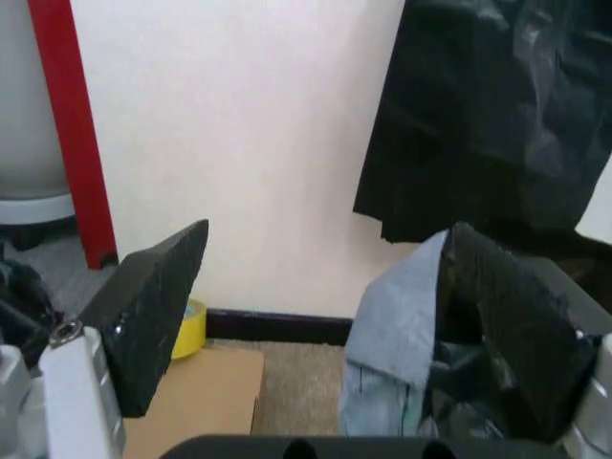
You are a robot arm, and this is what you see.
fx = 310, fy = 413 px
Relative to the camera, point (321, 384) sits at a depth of 56 cm.
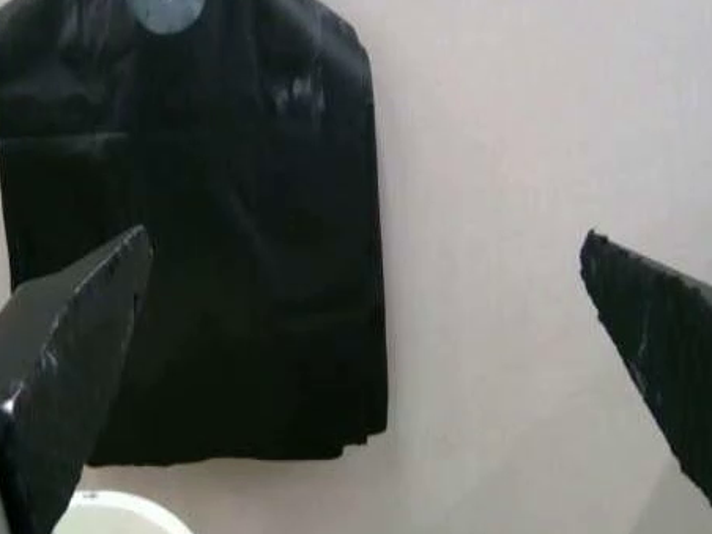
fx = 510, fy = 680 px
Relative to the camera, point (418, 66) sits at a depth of 45 cm.
